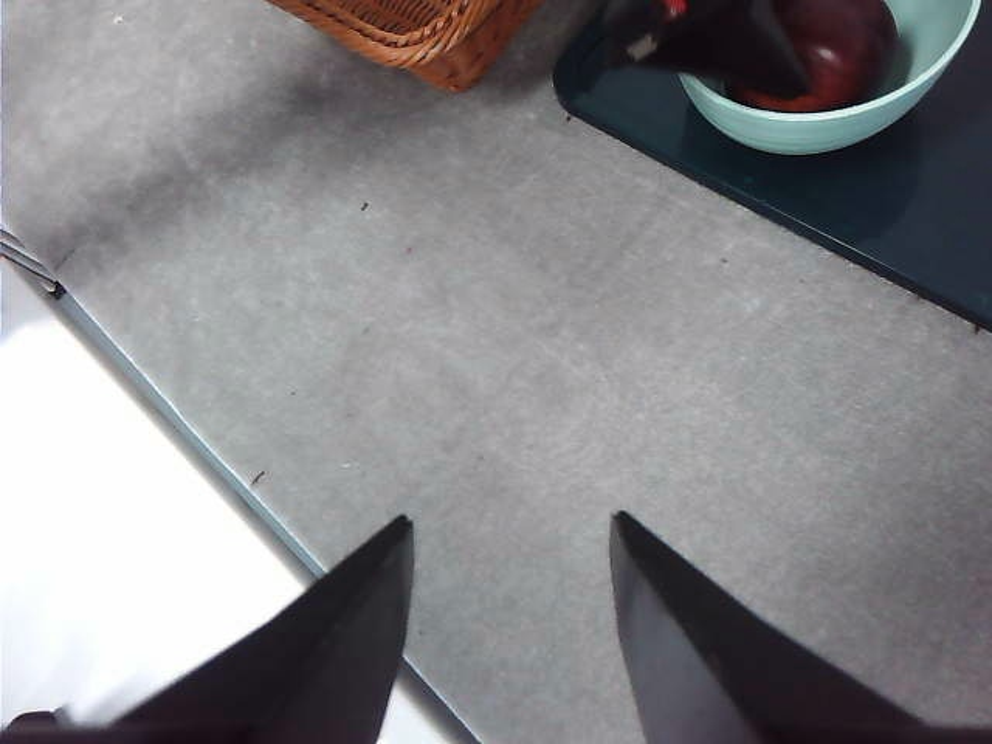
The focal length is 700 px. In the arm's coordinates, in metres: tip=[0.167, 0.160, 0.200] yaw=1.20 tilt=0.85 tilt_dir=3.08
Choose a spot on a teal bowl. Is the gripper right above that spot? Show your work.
Teal bowl: at (935, 27)
Spot straight below the gripper: (653, 621)
Offset right in the picture ≈ 0.138 m
Offset up in the picture ≈ 0.223 m
Picture right, in the arm's axes = (cos(yaw), sin(yaw)) = (cos(1.20), sin(1.20)) = (0.362, 0.932)
Picture up, in the arm's axes = (-sin(yaw), cos(yaw)) = (-0.932, 0.362)
Move = offset right × picture right + offset up × picture up = 0.138 × (0.362, 0.932) + 0.223 × (-0.932, 0.362) = (-0.158, 0.209) m
Target = tip + move = (0.167, 0.160) + (-0.158, 0.209) = (0.009, 0.369) m
Length of the move = √((-0.158)² + 0.209²) = 0.262 m
Lined up (within 0.02 m)? 0.262 ≥ 0.02, so no
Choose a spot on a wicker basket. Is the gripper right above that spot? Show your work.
Wicker basket: at (442, 39)
Spot straight below the gripper: (653, 621)
Offset right in the picture ≈ -0.069 m
Offset up in the picture ≈ 0.257 m
Picture right, in the arm's axes = (cos(yaw), sin(yaw)) = (cos(1.20), sin(1.20)) = (0.362, 0.932)
Picture up, in the arm's axes = (-sin(yaw), cos(yaw)) = (-0.932, 0.362)
Move = offset right × picture right + offset up × picture up = -0.069 × (0.362, 0.932) + 0.257 × (-0.932, 0.362) = (-0.265, 0.029) m
Target = tip + move = (0.167, 0.160) + (-0.265, 0.029) = (-0.098, 0.189) m
Length of the move = √((-0.265)² + 0.029²) = 0.267 m
Lined up (within 0.02 m)? 0.267 ≥ 0.02, so no
